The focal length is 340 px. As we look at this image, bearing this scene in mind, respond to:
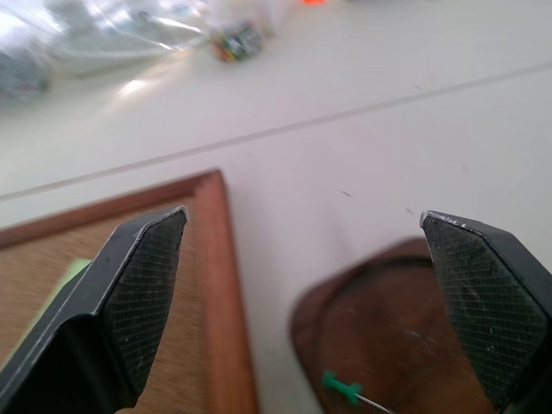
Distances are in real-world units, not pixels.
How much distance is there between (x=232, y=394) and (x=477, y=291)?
0.096m

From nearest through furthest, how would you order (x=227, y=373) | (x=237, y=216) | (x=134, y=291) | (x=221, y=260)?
(x=134, y=291) → (x=227, y=373) → (x=221, y=260) → (x=237, y=216)

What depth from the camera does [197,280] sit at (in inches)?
6.68

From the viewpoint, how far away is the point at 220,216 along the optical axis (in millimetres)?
194

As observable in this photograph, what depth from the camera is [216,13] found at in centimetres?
36.6

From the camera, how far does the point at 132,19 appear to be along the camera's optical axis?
40.1 cm

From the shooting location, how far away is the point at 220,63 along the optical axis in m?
0.383

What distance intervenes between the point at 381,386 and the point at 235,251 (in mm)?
93

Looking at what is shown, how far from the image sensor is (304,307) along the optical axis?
15.4cm

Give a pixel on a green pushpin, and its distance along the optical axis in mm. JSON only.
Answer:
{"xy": [342, 386], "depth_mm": 126}

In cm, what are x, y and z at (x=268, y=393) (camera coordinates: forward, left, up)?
(13.6, 0.2, -7.5)

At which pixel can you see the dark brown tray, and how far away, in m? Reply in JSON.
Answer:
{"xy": [392, 297], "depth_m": 0.144}

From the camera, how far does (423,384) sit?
0.120m

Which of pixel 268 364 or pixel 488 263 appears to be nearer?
pixel 488 263

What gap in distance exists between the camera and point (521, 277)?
63 millimetres

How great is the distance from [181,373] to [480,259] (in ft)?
0.397

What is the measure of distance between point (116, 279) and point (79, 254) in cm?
16.7

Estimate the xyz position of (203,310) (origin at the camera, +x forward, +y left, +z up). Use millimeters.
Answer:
(157, 32, -48)

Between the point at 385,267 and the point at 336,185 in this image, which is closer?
the point at 385,267
